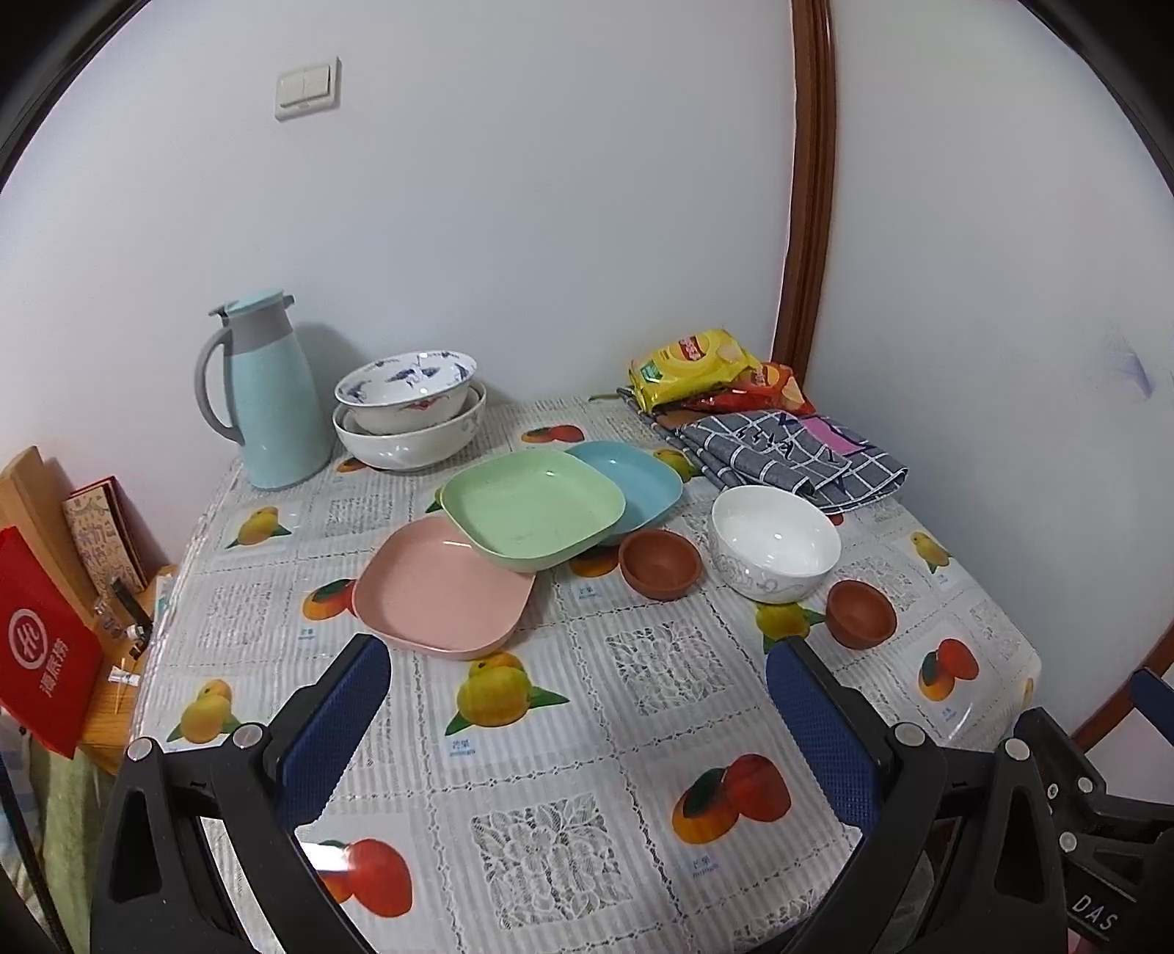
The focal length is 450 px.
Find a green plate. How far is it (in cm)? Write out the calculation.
Location: (532, 511)
Opposite edges: (469, 538), (599, 472)
Size in pixels = sqrt((599 - 469)^2 + (538 - 472)^2) = 146 px
Physical size: about 13.3 cm
Depth = focal length * physical size / size in pixels = 450 * 13.3 / 146 = 41.0 cm
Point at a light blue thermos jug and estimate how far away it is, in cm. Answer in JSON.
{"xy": [283, 435], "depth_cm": 45.7}
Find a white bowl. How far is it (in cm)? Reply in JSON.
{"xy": [772, 544], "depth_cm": 40.7}
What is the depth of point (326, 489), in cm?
48.2
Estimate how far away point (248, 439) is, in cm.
43.5
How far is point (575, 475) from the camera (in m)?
0.430
